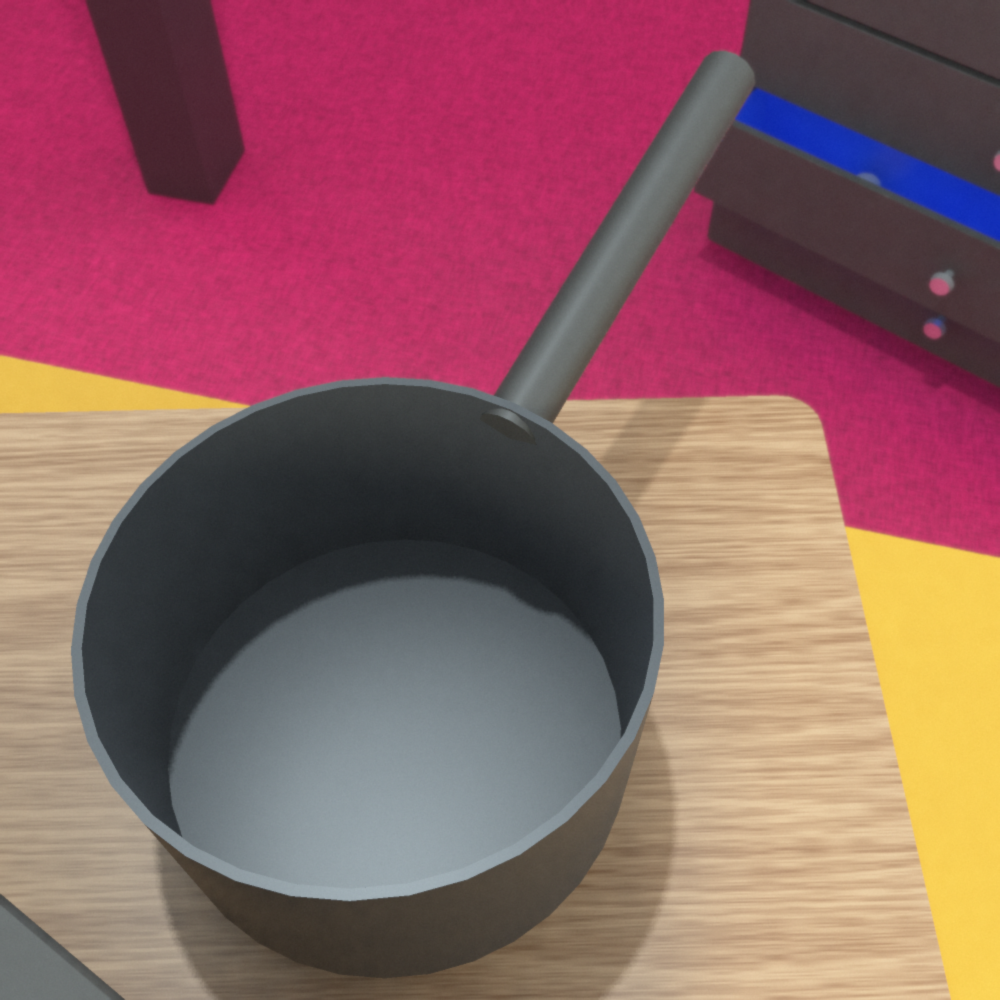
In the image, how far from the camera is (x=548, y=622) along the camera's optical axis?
0.440 meters

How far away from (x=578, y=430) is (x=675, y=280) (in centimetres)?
126.6

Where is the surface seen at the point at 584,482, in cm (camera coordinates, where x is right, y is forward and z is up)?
(2.7, 37.8, 0.6)

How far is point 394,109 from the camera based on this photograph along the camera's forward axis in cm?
193.4

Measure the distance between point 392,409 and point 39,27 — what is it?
2007 mm

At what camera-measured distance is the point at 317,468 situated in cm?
41.7

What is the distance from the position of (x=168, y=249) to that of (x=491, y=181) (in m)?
0.501

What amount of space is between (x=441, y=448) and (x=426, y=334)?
4.143 ft

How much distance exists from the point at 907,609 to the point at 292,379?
1.257m

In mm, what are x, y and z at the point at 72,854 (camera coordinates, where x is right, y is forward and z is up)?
(-144, 396, -119)

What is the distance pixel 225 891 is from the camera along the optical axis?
319 mm

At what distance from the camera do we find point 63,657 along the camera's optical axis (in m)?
0.438

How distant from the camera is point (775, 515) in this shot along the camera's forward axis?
1.546 ft

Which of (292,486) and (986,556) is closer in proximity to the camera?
(292,486)

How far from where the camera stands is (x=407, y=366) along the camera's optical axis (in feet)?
5.317

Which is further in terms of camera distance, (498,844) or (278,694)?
(278,694)

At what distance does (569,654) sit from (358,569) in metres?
0.088

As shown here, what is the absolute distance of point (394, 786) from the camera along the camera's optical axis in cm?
40.5

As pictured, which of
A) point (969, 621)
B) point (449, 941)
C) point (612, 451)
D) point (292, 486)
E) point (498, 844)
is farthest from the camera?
point (612, 451)

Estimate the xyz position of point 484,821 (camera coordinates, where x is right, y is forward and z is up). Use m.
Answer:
(-0.005, 0.397, -0.108)

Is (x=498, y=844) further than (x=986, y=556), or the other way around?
(x=986, y=556)

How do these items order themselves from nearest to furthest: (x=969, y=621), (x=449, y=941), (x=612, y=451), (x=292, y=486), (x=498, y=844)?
(x=449, y=941), (x=498, y=844), (x=292, y=486), (x=969, y=621), (x=612, y=451)

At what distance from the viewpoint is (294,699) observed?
42.3 cm
